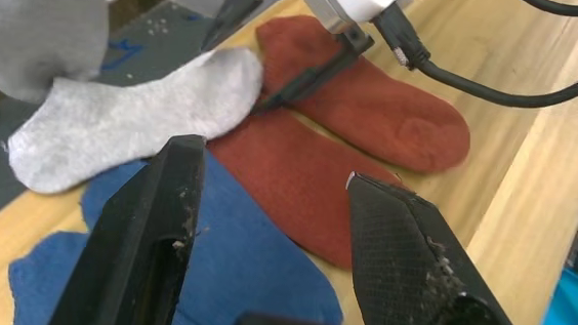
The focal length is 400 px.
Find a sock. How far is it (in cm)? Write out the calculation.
Position in the image: (91, 127)
Edge pixels: (9, 152), (259, 64)
Apparent size = sqrt((259 - 9)**2 + (152 - 64)**2) = 265 px
True size ~ 17.3 cm
Distance from the camera = focal length * true size / apparent size = 400 * 17.3 / 265 = 26.1 cm
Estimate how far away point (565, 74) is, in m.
0.289
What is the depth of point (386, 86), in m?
0.293
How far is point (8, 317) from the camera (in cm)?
20.6
